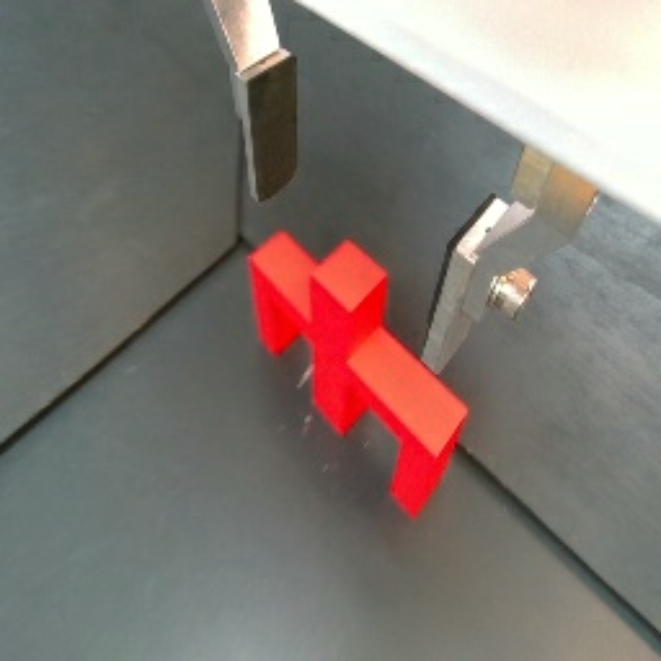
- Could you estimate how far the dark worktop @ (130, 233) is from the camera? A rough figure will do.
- 32 centimeters.
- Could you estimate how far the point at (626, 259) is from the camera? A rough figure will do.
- 23 centimeters.
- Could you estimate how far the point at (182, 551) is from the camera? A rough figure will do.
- 25 centimeters.
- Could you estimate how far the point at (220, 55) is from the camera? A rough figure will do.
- 36 centimeters.
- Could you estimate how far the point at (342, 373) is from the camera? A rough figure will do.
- 24 centimeters.
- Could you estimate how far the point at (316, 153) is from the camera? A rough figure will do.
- 34 centimeters.
